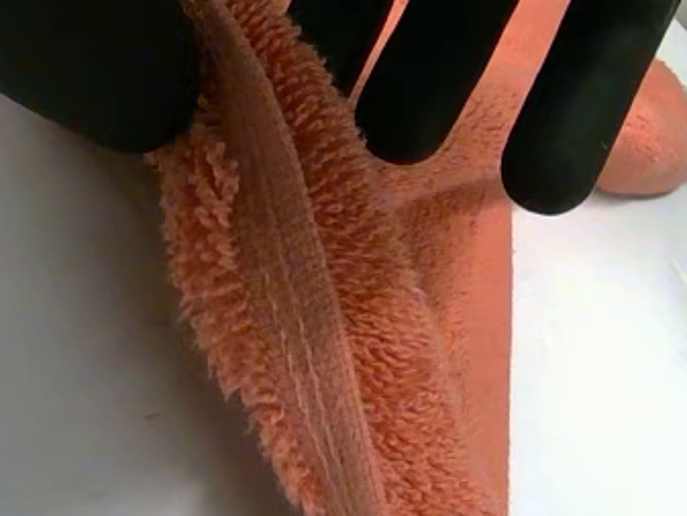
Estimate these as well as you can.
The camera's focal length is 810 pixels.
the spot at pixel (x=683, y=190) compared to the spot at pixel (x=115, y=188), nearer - The spot at pixel (x=115, y=188).
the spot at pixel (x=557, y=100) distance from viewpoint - 118mm.
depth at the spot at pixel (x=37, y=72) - 71mm.
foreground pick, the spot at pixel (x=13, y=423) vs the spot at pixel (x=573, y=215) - The spot at pixel (x=13, y=423).
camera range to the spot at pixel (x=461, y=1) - 127mm.
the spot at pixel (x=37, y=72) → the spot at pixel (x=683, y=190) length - 305mm.
